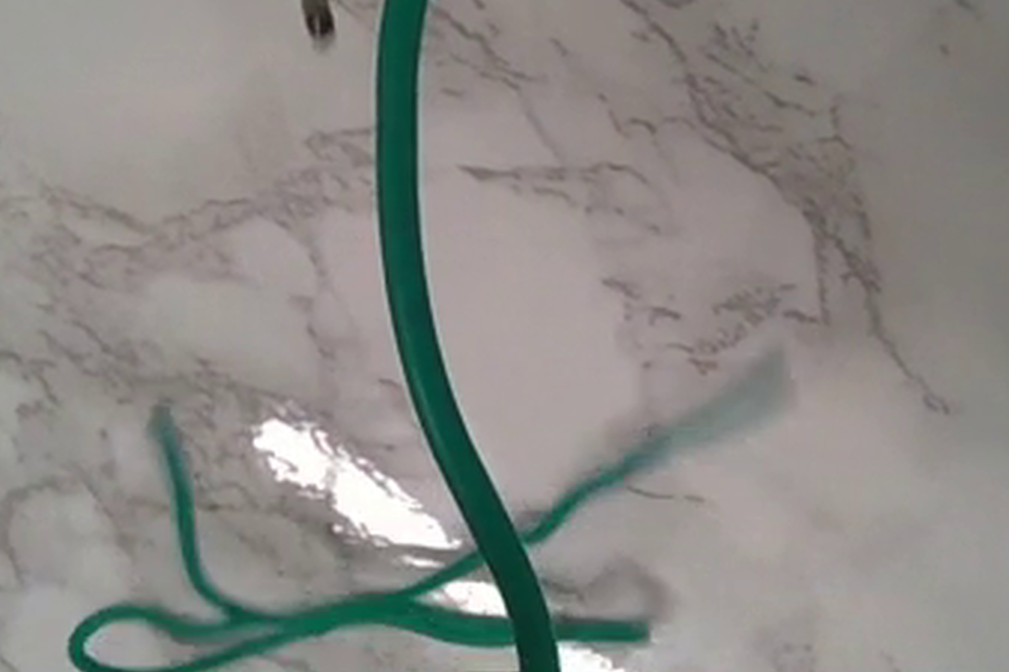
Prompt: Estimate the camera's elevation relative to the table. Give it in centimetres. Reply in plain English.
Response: It's 17.5 centimeters up.

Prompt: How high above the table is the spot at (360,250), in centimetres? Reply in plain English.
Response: It's 0.0 centimeters up.

